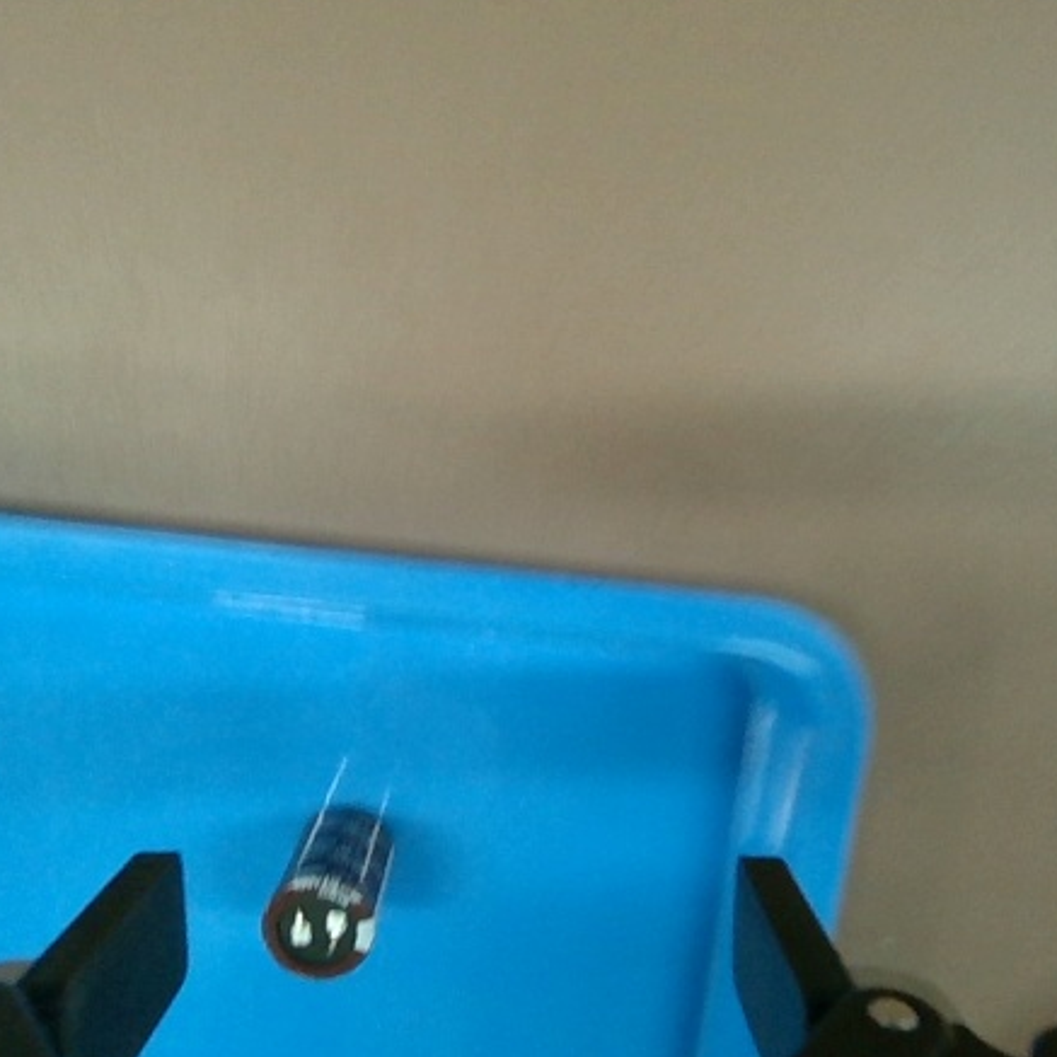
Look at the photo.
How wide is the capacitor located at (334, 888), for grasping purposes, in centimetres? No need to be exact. 3cm
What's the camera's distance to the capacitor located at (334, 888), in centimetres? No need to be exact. 25cm
